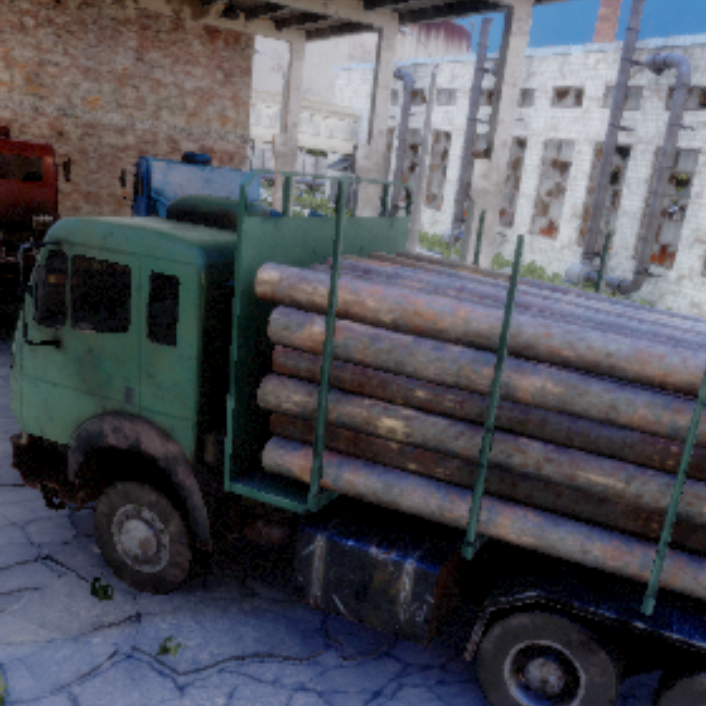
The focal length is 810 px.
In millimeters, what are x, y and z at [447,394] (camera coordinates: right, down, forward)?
(787, 366, 6500)

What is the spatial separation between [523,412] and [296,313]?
81.9 inches

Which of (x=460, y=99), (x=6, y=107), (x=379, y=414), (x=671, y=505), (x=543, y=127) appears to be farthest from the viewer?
(x=460, y=99)

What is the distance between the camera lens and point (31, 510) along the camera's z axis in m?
10.2

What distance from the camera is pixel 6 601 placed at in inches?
322

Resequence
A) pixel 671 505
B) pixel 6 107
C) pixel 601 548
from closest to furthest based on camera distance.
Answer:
pixel 671 505, pixel 601 548, pixel 6 107

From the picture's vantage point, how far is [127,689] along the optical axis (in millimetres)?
6973

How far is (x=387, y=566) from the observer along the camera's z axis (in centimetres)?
684

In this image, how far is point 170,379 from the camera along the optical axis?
780cm

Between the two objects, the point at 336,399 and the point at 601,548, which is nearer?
the point at 601,548

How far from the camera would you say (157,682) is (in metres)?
7.10

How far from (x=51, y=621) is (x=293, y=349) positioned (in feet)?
12.0

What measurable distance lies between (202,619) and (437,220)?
5018 cm

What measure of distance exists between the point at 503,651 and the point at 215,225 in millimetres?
5024

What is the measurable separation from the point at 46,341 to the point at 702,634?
655 centimetres

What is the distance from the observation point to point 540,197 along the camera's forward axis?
46.8 m

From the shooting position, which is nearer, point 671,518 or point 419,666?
point 671,518

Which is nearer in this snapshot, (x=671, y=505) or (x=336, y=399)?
(x=671, y=505)

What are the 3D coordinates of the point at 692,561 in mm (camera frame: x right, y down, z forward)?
(2559, 1571, 5667)

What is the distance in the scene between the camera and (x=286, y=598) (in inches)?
341

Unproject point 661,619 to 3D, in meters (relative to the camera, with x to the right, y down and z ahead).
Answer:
(2.53, 2.18, 6.13)

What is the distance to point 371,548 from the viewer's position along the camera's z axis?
692cm

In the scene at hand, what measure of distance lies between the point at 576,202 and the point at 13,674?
39590 mm
